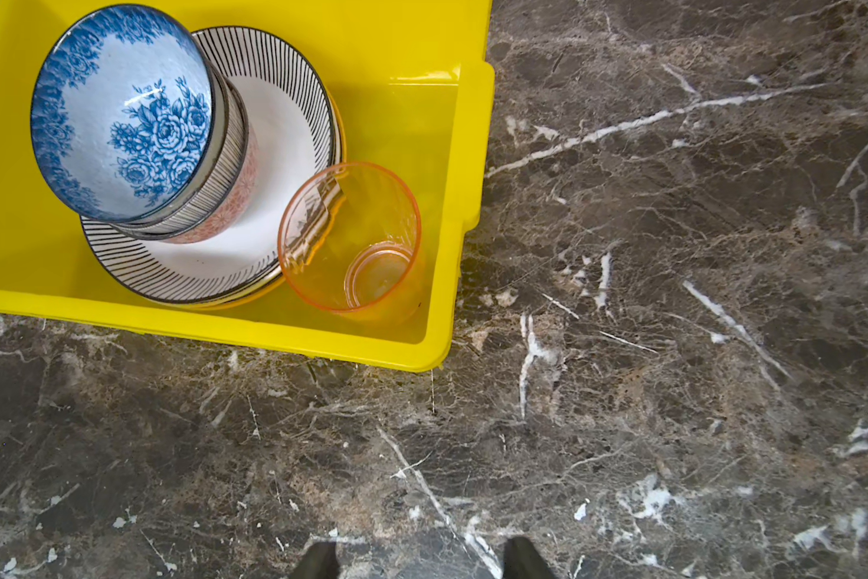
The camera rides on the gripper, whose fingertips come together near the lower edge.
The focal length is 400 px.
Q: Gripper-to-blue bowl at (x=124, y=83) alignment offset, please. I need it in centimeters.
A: left: 19.1cm; up: 10.8cm
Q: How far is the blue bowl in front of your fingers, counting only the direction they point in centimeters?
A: about 24.1cm
